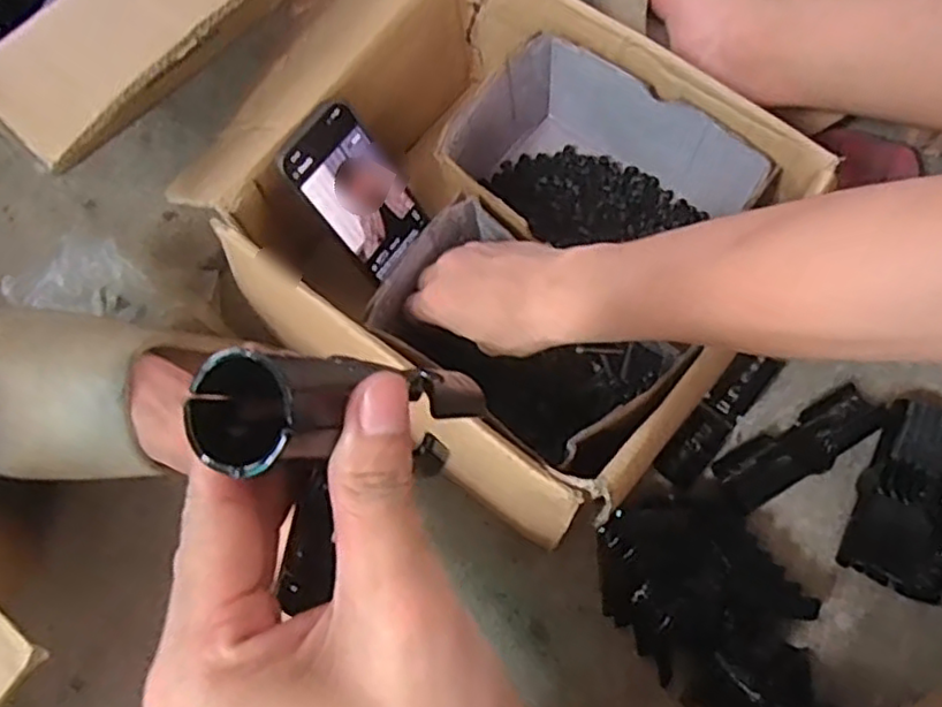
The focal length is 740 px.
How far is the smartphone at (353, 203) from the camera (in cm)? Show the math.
Opposite edges: (302, 122), (408, 247)
True span across the line of sight ≈ 12.3 cm
Span in pixels = √((408 − 302)² + (247 − 122)²) = 164 px
Distance from the camera = focal length × true span / span in pixels = 740 × 12.3 / 164 = 55.5 cm
